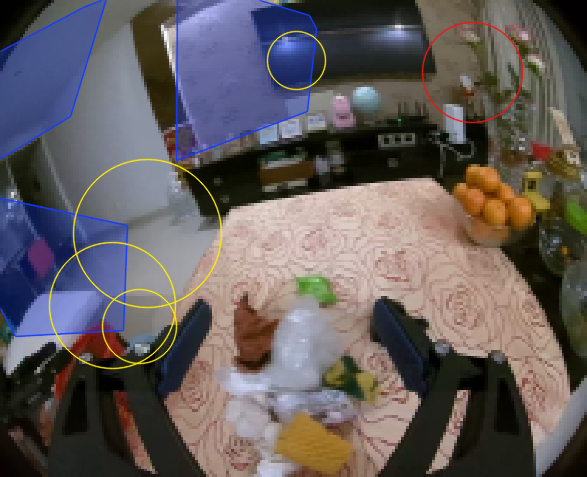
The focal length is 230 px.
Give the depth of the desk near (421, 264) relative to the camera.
Roughly 33.5 cm.
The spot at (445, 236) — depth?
Roughly 37.0 cm.
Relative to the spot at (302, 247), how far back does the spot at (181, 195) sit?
Roughly 131.5 cm.
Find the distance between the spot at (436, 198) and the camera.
Roughly 47.8 cm.
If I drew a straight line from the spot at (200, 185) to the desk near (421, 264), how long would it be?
Roughly 145.5 cm.
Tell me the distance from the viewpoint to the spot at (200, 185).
Roughly 144.1 cm.
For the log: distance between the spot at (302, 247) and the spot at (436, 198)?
Roughly 36.4 cm.
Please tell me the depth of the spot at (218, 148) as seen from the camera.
Roughly 141.7 cm.
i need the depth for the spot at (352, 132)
Roughly 116.3 cm.
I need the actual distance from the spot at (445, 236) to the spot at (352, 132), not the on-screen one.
Roughly 100.9 cm.
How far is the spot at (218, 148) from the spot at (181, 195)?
Roughly 62.4 cm.
